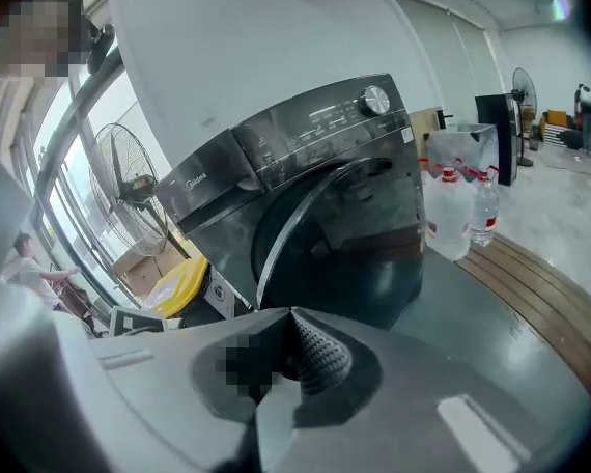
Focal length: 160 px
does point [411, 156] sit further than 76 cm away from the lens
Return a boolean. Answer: False
